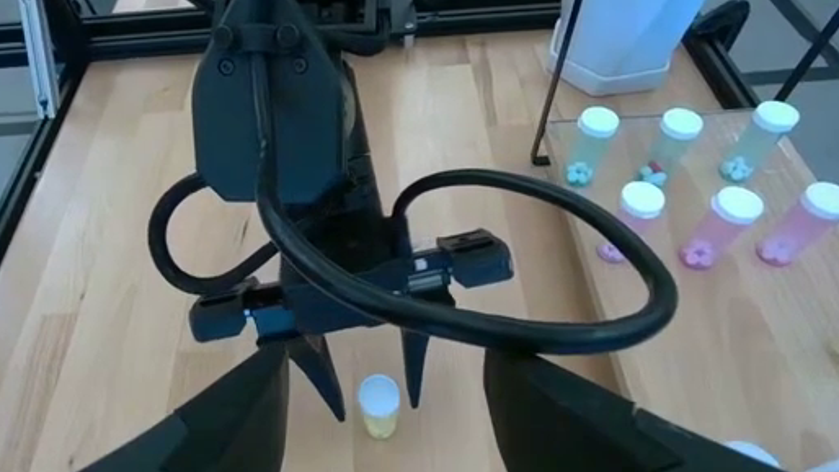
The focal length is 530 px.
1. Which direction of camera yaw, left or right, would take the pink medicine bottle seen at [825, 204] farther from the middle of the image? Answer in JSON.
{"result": "left"}
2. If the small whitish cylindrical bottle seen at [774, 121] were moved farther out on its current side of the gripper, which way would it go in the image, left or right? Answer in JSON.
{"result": "right"}
